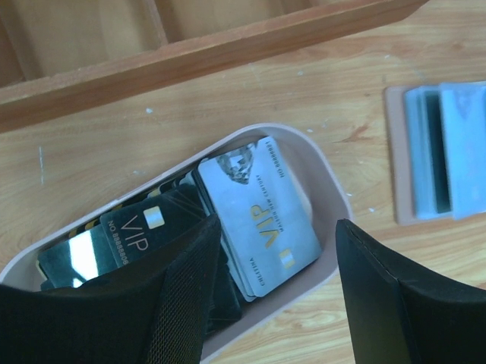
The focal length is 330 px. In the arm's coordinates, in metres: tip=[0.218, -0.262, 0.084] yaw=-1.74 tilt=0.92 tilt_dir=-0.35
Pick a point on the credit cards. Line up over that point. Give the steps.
Credit cards: at (256, 202)
Going straight down, the gripper lands at: (260, 217)
Gap right in the image ≈ -0.003 m
Gap up in the image ≈ 0.010 m
Image right, in the arm's axes = (cos(yaw), sin(yaw)) = (cos(-1.74), sin(-1.74)) = (-0.168, -0.986)
Image up, in the arm's axes = (-sin(yaw), cos(yaw)) = (0.986, -0.168)
Move = gap right × image right + gap up × image up = -0.003 × (-0.168, -0.986) + 0.010 × (0.986, -0.168) = (0.010, 0.001) m
Target = tip + move = (0.218, -0.262) + (0.010, 0.001) = (0.228, -0.261) m
Length of the move = √(0.010² + 0.001²) = 0.010 m
Lined up before the move (within 0.02 m)? 0.010 < 0.02, so yes
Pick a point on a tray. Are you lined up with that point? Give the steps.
Tray: at (334, 186)
Going straight down, the gripper lands at: (260, 217)
Gap right in the image ≈ 0.042 m
Gap up in the image ≈ 0.019 m
Image right, in the arm's axes = (cos(yaw), sin(yaw)) = (cos(-1.74), sin(-1.74)) = (-0.168, -0.986)
Image up, in the arm's axes = (-sin(yaw), cos(yaw)) = (0.986, -0.168)
Move = gap right × image right + gap up × image up = 0.042 × (-0.168, -0.986) + 0.019 × (0.986, -0.168) = (0.012, -0.045) m
Target = tip + move = (0.218, -0.262) + (0.012, -0.045) = (0.230, -0.307) m
Length of the move = √(0.012² + (-0.045)²) = 0.047 m
Lined up (within 0.02 m)? 0.047 ≥ 0.02, so no
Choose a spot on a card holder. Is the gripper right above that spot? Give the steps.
Card holder: at (483, 144)
Going straight down, the gripper lands at: (260, 217)
Gap right in the image ≈ 0.170 m
Gap up in the image ≈ 0.054 m
Image right, in the arm's axes = (cos(yaw), sin(yaw)) = (cos(-1.74), sin(-1.74)) = (-0.168, -0.986)
Image up, in the arm's axes = (-sin(yaw), cos(yaw)) = (0.986, -0.168)
Move = gap right × image right + gap up × image up = 0.170 × (-0.168, -0.986) + 0.054 × (0.986, -0.168) = (0.025, -0.177) m
Target = tip + move = (0.218, -0.262) + (0.025, -0.177) = (0.243, -0.439) m
Length of the move = √(0.025² + (-0.177)²) = 0.179 m
Lined up (within 0.02 m)? 0.179 ≥ 0.02, so no
